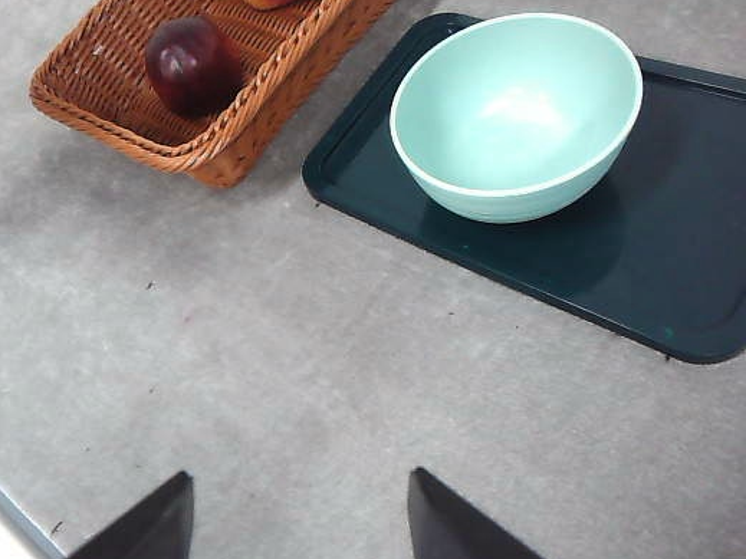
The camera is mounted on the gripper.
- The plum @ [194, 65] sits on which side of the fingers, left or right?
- Left
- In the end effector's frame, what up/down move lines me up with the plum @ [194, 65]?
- Up 84 millimetres
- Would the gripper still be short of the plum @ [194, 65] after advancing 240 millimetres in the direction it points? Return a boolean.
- True
